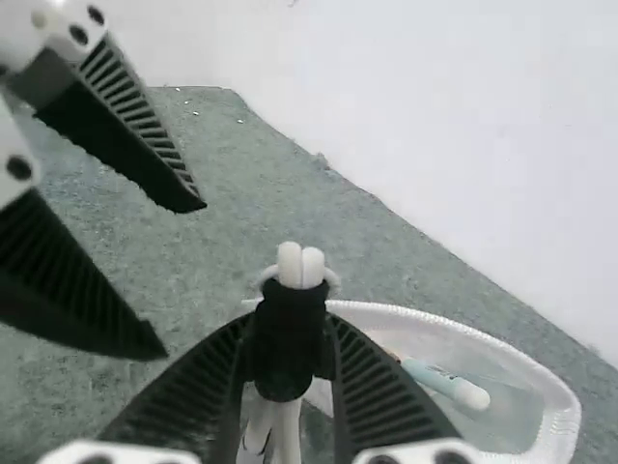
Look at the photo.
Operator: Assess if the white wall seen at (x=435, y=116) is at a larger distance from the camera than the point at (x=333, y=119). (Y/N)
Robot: N
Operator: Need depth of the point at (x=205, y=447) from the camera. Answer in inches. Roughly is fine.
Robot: 3
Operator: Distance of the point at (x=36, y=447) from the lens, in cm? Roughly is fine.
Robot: 23
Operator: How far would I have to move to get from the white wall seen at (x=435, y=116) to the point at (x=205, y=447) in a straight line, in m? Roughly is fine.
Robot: 0.50
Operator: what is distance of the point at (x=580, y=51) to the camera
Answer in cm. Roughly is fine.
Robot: 40
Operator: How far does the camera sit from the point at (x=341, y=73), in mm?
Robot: 581
